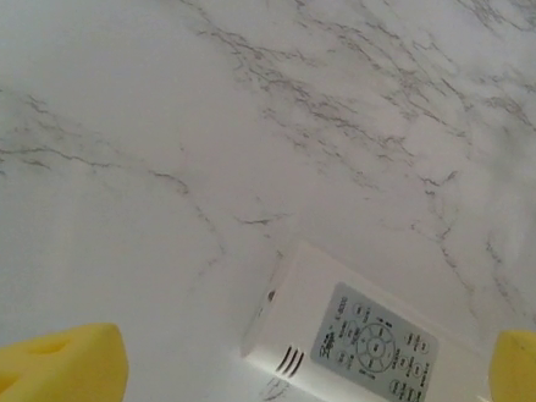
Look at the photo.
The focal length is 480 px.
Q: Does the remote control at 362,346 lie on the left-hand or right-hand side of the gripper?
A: right
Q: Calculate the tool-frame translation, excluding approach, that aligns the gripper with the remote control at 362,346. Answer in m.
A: right: 0.022 m; down: 0.081 m
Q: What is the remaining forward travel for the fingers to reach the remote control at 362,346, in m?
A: 0.080 m
